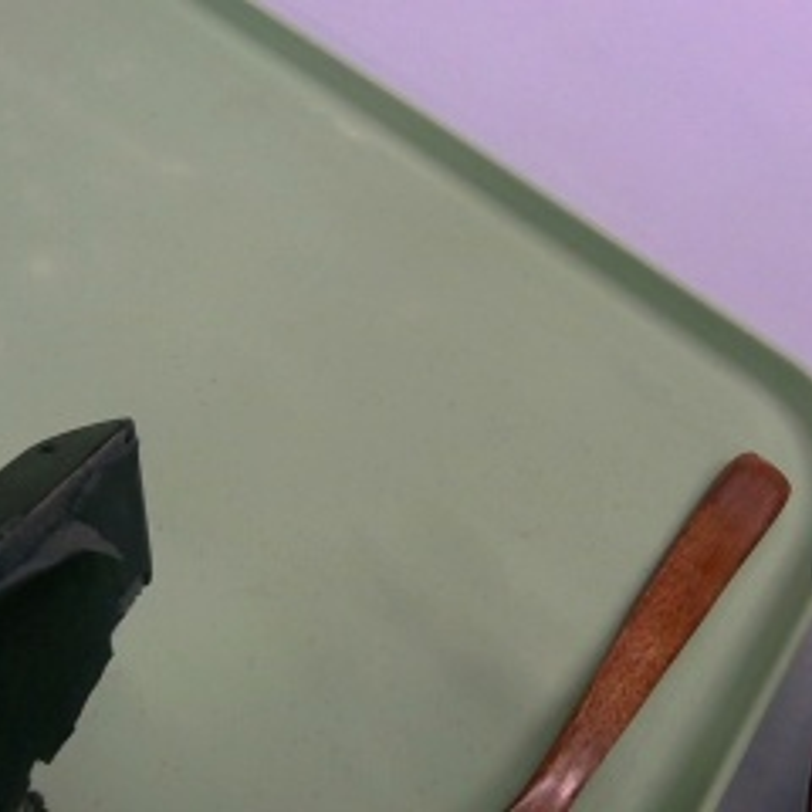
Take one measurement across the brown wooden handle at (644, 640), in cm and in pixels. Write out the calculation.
Physical size ≈ 1.4 cm
Edge pixels: (623, 625), (676, 662)
Size in the image = sqrt((676 - 623)^2 + (662 - 625)^2) = 65 px
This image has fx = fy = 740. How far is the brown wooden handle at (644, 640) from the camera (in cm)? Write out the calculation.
Distance from the camera = focal length * physical size / size in the image = 740 * 1.4 / 65 = 15.9 cm
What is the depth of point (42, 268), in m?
0.197
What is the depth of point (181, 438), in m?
0.178
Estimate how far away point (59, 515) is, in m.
0.074
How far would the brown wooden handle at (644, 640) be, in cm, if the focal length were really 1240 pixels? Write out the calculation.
Distance from the camera = focal length * physical size / size in the image = 1240 * 1.4 / 65 = 26.7 cm
